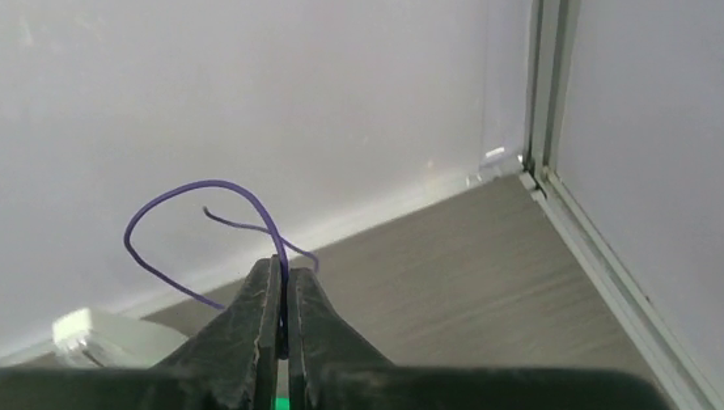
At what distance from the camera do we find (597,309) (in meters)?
0.601

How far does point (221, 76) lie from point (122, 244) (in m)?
0.248

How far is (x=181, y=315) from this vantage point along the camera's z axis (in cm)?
68.4

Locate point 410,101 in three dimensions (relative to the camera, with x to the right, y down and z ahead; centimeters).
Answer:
(4.9, -10.9, 60.6)

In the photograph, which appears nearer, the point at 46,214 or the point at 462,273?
the point at 46,214

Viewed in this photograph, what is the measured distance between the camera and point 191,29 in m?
0.459

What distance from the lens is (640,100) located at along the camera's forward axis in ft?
1.639

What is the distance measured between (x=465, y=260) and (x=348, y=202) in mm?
153

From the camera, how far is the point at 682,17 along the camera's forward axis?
1.371 ft

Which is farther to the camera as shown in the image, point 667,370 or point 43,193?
point 667,370

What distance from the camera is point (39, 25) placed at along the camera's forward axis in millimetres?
410

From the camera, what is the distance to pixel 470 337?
0.607 meters

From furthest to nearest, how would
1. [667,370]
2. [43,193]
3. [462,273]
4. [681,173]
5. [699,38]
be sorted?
1. [462,273]
2. [667,370]
3. [43,193]
4. [681,173]
5. [699,38]

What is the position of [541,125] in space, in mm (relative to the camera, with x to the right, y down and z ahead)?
(201, -91, 671)

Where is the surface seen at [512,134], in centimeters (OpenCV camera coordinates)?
(17.7, -8.4, 70.2)

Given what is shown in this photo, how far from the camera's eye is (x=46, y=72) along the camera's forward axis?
440 millimetres

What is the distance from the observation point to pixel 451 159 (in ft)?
2.290

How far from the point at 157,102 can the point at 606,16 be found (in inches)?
15.52

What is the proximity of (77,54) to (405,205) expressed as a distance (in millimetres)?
413

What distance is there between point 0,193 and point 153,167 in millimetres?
149

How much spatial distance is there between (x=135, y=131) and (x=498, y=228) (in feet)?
1.353

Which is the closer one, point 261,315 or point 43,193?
point 261,315

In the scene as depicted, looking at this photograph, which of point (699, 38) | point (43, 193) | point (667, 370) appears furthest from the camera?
point (667, 370)
